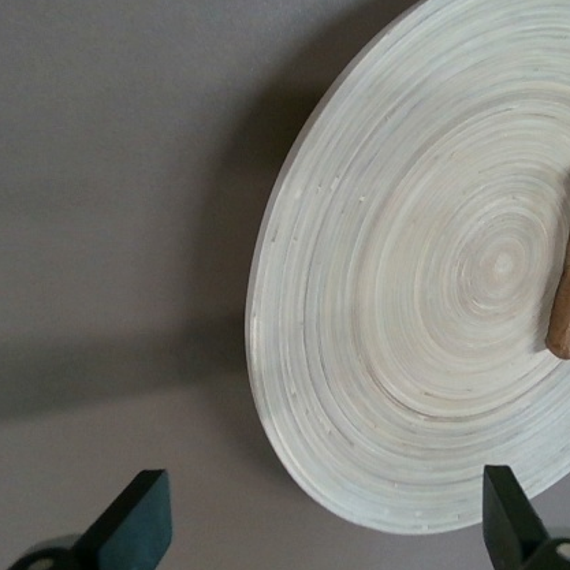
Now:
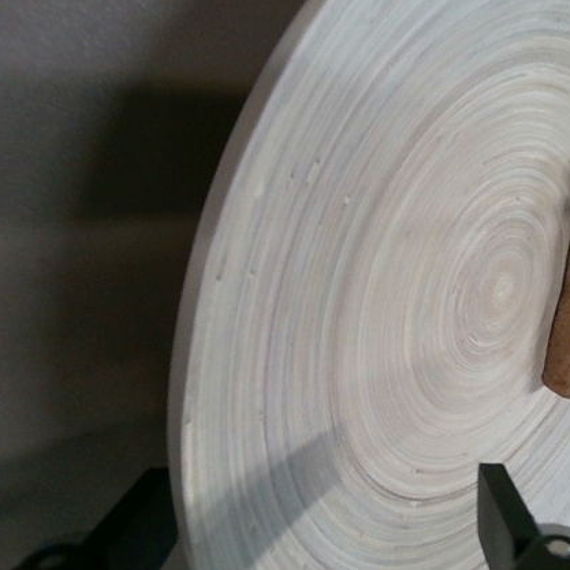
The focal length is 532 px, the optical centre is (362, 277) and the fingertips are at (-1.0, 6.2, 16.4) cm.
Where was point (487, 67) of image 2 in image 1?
[475, 107]
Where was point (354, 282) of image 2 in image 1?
[371, 251]
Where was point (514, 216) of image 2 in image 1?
[511, 211]
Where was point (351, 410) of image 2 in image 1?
[370, 338]
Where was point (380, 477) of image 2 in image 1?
[393, 390]
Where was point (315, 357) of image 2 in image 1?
[341, 297]
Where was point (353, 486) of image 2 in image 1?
[370, 391]
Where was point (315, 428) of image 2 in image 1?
[341, 344]
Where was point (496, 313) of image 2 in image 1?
[497, 284]
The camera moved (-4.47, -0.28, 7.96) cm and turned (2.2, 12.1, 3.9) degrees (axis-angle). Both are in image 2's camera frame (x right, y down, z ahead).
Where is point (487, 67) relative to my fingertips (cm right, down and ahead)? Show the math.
In image 1: (475, 107)
Lens distortion: small
Without the rotation = (475, 107) rotated by (-2.2, -12.1, -3.9) degrees = (350, 129)
Shift in x = 350 - 487 = -137 px
Pixels from centre = 350 - 362 = -12 px
Depth = (focal length × move right - pixels from centre × move ahead) / shift = (532 × (-4.47) - (-12) × 7.96) / (-137) = (-2378.04 - (-95.52)) / (-137) = -2282.52 / (-137) = 16.7 cm
Right of the camera = (x - centre x) × depth / focal length = (487 - 362) × 16.7 / 532 = 3.9 cm
Down from the camera = (y - centre y) × depth / focal length = (67 - 277) × 16.7 / 532 = -6.6 cm
From the fingertips = (right, down, depth) - fingertips = (3.9, -6.6, 16.7) - (-1.0, 6.2, 16.4) = (4.9, -12.8, 0.3) cm
If I closed now, would that point be between the fingertips? no
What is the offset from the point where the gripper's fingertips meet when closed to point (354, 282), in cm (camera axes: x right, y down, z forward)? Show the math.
In image 1: (371, 251)
Lens distortion: small
Without the rotation = (371, 251) rotated by (-2.2, -12.1, -3.9) degrees = (256, 275)
Shift in x = 256 - 354 = -98 px
Pixels from centre = 256 - 362 = -106 px
Depth = (focal length × move right - pixels from centre × move ahead) / shift = (532 × (-4.47) - (-106) × 7.96) / (-98) = (-2378.04 - (-843.76)) / (-98) = -1534.28 / (-98) = 15.7 cm
Right of the camera = (x - centre x) × depth / focal length = (354 - 362) × 15.7 / 532 = -0.2 cm
Down from the camera = (y - centre y) × depth / focal length = (282 - 277) × 15.7 / 532 = 0.1 cm
From the fingertips = (right, down, depth) - fingertips = (-0.2, 0.1, 15.7) - (-1.0, 6.2, 16.4) = (0.8, -6.1, -0.7) cm
If I closed now, would that point be between the fingertips? no
